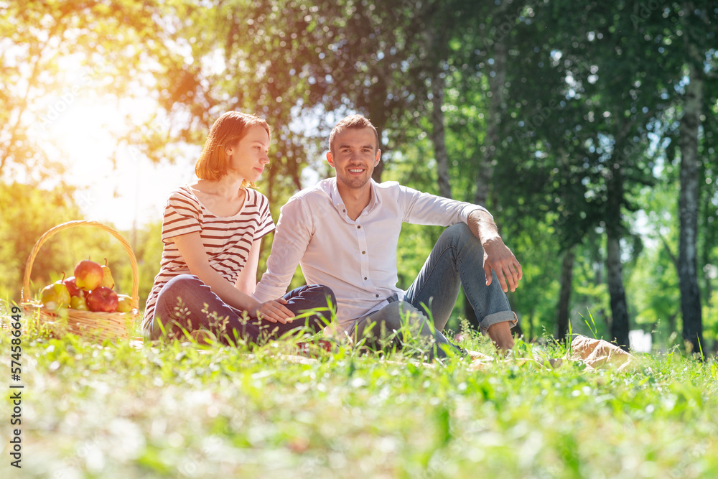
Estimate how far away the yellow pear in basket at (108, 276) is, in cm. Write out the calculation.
Edge pixels: (105, 265), (105, 287)
Actual size: about 16.8 cm
Size in pixels = 287 - 265 = 22 px
Focal length: about 560 px
Distance = focal length * actual size / size in pixels = 560 * 16.8 / 22 = 427.6 cm
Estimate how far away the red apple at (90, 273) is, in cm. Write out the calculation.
Edge pixels: (88, 259), (88, 290)
Actual size: about 22.7 cm
Size in pixels = 290 - 259 = 31 px
Distance = focal length * actual size / size in pixels = 560 * 22.7 / 31 = 410.1 cm
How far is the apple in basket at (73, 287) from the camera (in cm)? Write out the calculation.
Edge pixels: (67, 277), (78, 296)
Actual size: about 15.8 cm
Size in pixels = sqrt((78 - 67)^2 + (296 - 277)^2) = 22 px
Distance = focal length * actual size / size in pixels = 560 * 15.8 / 22 = 402.2 cm
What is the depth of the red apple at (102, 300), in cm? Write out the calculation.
Edge pixels: (86, 299), (118, 299)
Actual size: about 22.6 cm
Size in pixels = 118 - 86 = 32 px
Distance = focal length * actual size / size in pixels = 560 * 22.6 / 32 = 395.5 cm
